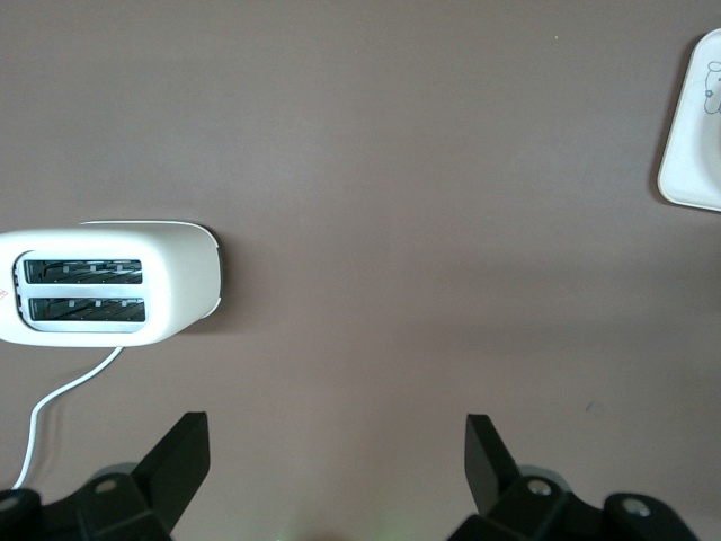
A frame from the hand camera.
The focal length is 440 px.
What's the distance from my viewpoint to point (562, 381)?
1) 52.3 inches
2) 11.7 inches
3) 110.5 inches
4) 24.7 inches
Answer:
4) 24.7 inches
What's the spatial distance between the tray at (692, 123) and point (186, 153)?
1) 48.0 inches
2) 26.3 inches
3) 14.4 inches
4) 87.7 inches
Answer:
2) 26.3 inches
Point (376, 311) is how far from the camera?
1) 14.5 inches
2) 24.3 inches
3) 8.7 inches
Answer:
2) 24.3 inches
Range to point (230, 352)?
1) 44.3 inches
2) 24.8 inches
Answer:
2) 24.8 inches
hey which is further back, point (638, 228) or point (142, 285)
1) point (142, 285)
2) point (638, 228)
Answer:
2) point (638, 228)
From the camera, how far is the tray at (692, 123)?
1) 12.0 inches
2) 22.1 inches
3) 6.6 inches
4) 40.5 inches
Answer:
2) 22.1 inches
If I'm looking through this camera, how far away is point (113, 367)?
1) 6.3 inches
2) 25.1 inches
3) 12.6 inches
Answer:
2) 25.1 inches
